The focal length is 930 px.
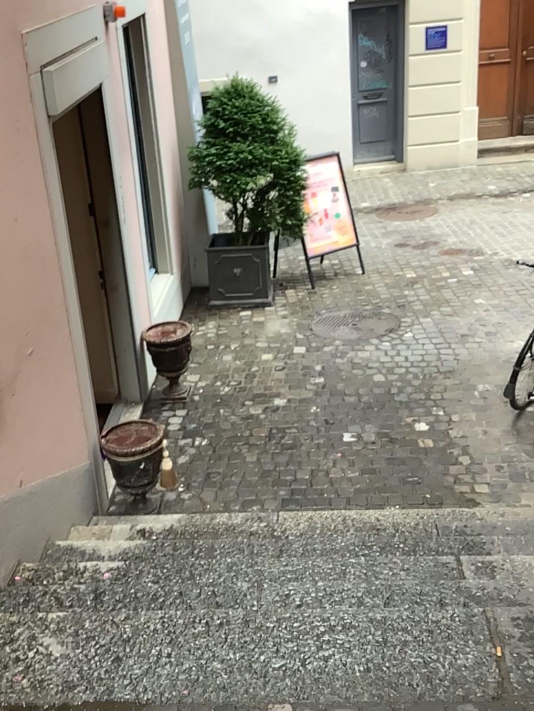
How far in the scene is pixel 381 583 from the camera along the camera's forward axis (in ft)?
10.7

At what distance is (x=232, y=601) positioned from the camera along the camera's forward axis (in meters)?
3.20

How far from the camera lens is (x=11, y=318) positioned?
3.76 m

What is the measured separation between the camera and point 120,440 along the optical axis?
4.94 metres

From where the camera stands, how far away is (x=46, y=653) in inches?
109

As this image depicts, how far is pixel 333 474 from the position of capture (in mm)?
5023

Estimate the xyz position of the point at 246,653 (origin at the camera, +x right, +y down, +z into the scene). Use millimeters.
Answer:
(-61, 870, 2741)

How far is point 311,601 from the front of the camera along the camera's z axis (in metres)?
3.15

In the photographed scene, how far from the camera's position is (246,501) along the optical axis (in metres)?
4.75

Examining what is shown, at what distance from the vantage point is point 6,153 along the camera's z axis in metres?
3.73

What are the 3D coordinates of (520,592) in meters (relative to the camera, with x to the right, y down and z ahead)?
(0.82, 0.77, 3.05)

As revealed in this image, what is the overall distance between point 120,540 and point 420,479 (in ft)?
5.42

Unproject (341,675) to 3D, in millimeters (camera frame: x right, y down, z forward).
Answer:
(207, 887, 2613)
